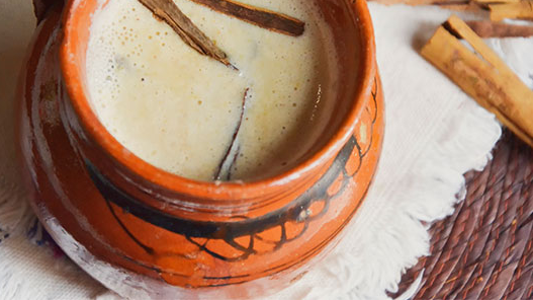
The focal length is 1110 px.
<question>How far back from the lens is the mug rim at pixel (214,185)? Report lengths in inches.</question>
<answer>11.0in</answer>
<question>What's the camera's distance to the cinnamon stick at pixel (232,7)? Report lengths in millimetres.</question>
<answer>328mm</answer>
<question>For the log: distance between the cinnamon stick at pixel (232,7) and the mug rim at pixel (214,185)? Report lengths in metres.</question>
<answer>0.068m</answer>
